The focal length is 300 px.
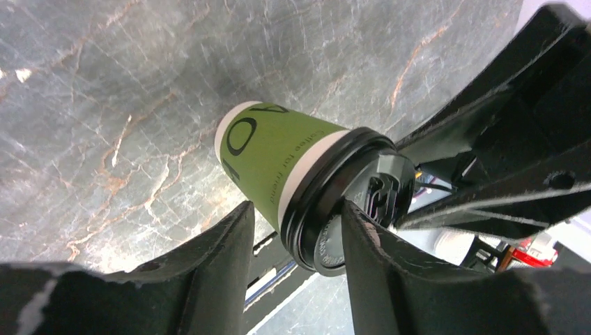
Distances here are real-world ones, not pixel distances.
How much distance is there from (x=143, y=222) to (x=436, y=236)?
675 mm

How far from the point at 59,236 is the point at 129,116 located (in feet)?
0.275

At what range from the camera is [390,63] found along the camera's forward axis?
32.1cm

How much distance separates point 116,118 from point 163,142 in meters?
0.031

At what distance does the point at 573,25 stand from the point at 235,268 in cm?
18.5

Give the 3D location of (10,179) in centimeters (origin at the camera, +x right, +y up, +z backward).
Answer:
(-14.9, -0.5, -15.3)

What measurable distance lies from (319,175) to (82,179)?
0.141 metres

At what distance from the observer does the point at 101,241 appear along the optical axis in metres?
0.198

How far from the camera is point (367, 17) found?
0.270 meters

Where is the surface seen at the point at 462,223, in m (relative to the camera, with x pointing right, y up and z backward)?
(0.099, -0.034, -0.183)

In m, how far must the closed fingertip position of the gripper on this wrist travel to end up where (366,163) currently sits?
0.040

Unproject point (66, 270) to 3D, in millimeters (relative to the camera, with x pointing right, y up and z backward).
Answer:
(-27, -12, -34)

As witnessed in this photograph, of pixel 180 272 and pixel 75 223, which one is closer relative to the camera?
pixel 180 272

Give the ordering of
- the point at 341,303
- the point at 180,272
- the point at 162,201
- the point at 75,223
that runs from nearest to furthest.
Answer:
the point at 180,272 < the point at 75,223 < the point at 162,201 < the point at 341,303

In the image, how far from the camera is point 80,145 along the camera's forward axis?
16.7cm

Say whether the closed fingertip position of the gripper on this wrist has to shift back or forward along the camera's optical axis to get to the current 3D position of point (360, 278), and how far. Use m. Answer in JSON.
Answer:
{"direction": "back", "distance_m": 0.051}

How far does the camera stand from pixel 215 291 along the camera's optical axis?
0.079 m

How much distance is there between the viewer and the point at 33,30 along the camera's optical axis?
136mm

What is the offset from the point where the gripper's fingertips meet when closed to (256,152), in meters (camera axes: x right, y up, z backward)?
(-0.023, 0.028, -0.025)

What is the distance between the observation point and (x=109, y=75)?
0.531ft

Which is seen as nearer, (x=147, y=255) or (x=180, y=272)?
(x=180, y=272)

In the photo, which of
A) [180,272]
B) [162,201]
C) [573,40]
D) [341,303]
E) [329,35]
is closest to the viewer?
[180,272]

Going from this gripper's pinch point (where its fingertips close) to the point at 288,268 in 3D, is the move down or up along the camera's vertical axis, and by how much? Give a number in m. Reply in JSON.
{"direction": "down", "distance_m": 0.099}

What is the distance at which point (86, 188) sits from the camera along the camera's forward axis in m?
0.178

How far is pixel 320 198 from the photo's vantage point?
138 mm

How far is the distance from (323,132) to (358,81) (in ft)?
0.532
